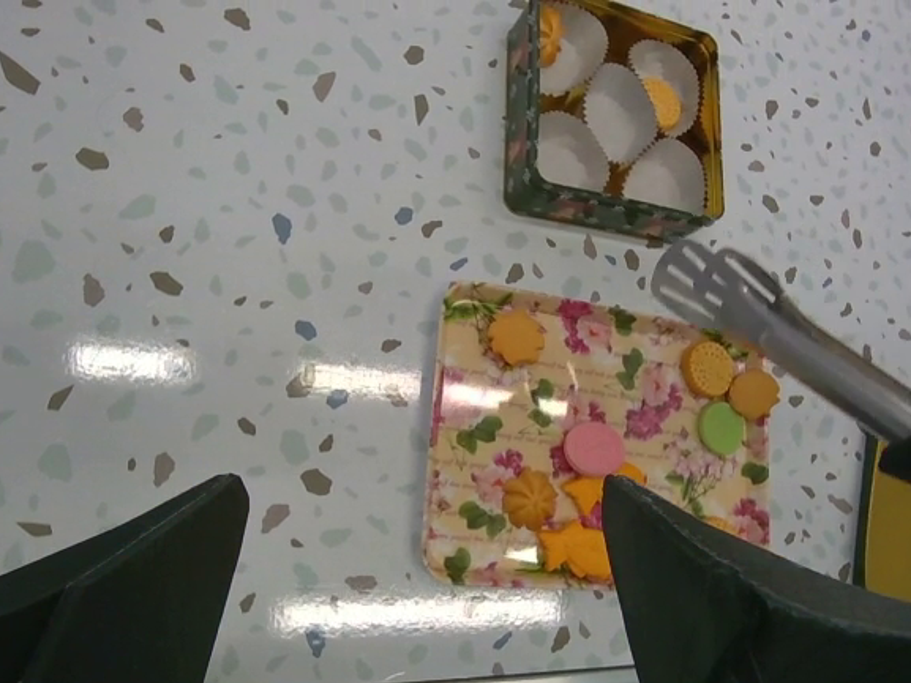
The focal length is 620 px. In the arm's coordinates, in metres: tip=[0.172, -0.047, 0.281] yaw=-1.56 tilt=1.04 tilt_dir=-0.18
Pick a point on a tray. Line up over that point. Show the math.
Tray: at (469, 475)
Spot straight below the gripper: (309, 486)
Offset right in the image ≈ 0.111 m
Offset up in the image ≈ 0.008 m
Image right, in the arm's axes = (cos(yaw), sin(yaw)) = (cos(-1.56), sin(-1.56)) = (0.011, -1.000)
Image up, in the arm's axes = (-sin(yaw), cos(yaw)) = (1.000, 0.011)
Move = offset right × image right + offset up × image up = 0.111 × (0.011, -1.000) + 0.008 × (1.000, 0.011) = (0.009, -0.111) m
Goal = tip + move = (0.172, -0.047) + (0.009, -0.111) = (0.181, -0.158) m
Length of the move = √(0.009² + (-0.111)²) = 0.111 m
Lined up to begin with (within 0.02 m)? 0.111 ≥ 0.02, so no
